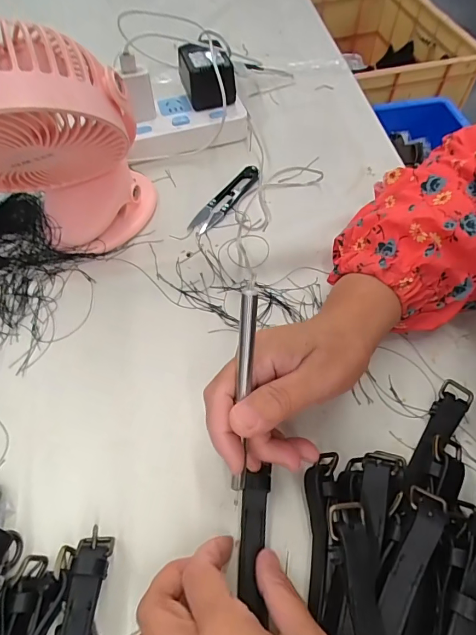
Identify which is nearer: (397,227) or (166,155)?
(397,227)

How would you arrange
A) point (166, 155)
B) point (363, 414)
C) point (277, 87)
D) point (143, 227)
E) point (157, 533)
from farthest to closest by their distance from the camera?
point (277, 87) > point (166, 155) > point (143, 227) > point (363, 414) > point (157, 533)

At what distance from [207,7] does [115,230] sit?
50.9 centimetres

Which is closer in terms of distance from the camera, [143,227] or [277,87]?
[143,227]

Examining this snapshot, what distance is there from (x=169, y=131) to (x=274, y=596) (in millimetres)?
408

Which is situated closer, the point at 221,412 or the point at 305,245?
the point at 221,412

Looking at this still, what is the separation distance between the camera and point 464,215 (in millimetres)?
294

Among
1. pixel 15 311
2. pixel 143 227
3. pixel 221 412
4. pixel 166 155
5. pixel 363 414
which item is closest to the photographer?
pixel 221 412

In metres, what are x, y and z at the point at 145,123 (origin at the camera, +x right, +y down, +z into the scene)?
(-0.099, -0.207, 0.441)

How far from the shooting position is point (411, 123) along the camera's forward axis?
3.398 feet

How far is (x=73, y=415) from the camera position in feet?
1.01

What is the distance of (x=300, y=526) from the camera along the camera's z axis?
0.27 m

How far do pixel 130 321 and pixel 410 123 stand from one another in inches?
38.98

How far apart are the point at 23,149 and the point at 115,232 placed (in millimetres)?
113

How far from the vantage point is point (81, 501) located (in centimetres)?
27.8

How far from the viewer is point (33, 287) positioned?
34.9 cm

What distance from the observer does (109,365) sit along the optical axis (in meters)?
0.33

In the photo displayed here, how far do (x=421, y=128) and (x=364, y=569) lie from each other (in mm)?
1106

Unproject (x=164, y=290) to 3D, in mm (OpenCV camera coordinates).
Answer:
(-63, -23, 357)

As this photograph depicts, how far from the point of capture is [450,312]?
312 millimetres

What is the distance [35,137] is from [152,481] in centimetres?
24.2

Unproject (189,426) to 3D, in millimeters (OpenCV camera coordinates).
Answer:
(-36, 80, 305)

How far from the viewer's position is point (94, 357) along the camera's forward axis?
333 millimetres
